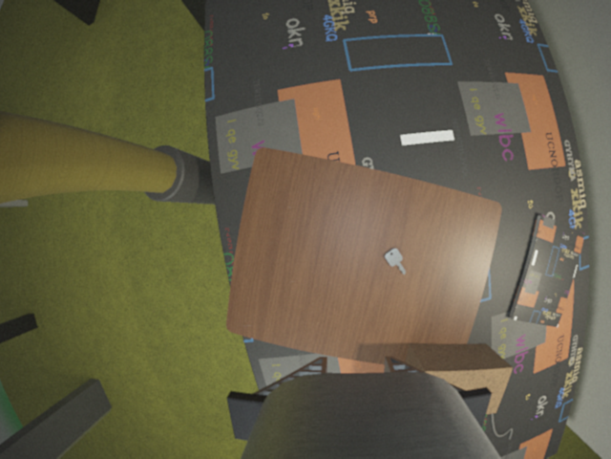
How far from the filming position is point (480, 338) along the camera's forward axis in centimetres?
40.0

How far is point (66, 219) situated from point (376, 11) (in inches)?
81.35

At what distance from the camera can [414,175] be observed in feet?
1.308

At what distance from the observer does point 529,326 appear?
38.8cm

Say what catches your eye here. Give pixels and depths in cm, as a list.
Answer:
- key (394,259): 40.5 cm
- box (463,366): 32.7 cm
- book (547,273): 36.8 cm

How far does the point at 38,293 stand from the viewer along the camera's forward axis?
1.580 metres

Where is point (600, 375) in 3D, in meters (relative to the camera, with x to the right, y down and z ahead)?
(0.701, 0.364, 0.370)

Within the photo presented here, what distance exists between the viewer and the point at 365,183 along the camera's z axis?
40.7 cm

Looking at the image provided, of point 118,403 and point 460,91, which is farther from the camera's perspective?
point 118,403

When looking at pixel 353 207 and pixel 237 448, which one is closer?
pixel 353 207

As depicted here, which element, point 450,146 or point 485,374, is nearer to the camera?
point 485,374

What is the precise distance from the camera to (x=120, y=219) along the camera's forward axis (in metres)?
1.434

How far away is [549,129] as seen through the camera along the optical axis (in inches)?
14.33

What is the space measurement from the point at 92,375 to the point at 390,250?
2308 millimetres

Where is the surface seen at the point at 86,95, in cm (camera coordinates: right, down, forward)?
(-150.8, -88.2, 143.5)

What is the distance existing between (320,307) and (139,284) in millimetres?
1411

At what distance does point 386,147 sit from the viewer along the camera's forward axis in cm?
40.1

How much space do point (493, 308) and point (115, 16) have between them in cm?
258.4
